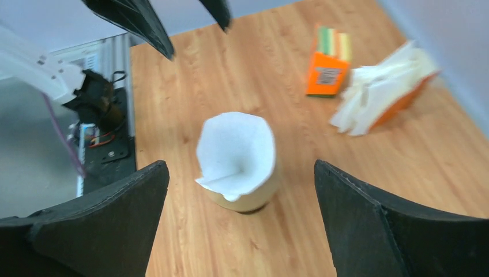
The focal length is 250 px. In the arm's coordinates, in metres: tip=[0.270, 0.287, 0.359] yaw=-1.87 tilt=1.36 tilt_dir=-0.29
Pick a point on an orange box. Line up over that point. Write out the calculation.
Orange box: pixel (327, 63)
Where the gripper would land: (252, 233)
Error right in the picture: about 0.154 m
Error up in the picture: about 0.286 m
Picture right, in the arm's axes = (cos(yaw), sin(yaw)) = (cos(-1.87), sin(-1.87)) = (-0.295, -0.956)
Picture up, in the arm's axes = (-sin(yaw), cos(yaw)) = (0.956, -0.295)
Move = error right * picture right + error up * picture up = 0.154 * (-0.295, -0.956) + 0.286 * (0.956, -0.295) = (0.228, -0.232) m
Target = tip + move = (0.270, 0.287) + (0.228, -0.232) = (0.498, 0.055) m
Distance to move = sqrt(0.228^2 + (-0.232)^2) = 0.325 m
Lined up before the move (within 0.02 m)? 0.325 >= 0.02, so no
